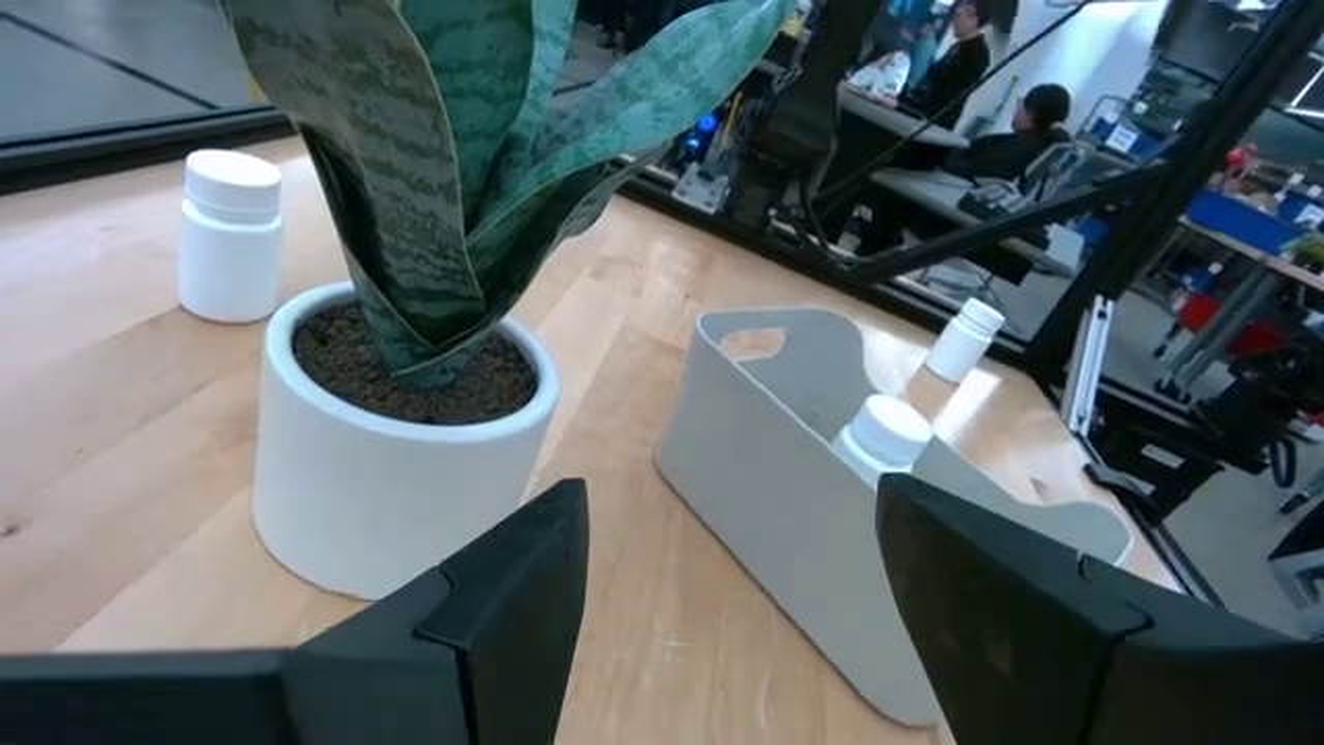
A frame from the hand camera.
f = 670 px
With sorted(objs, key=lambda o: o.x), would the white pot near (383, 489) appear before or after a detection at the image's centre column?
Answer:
before
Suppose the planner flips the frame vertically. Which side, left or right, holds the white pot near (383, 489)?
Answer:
left
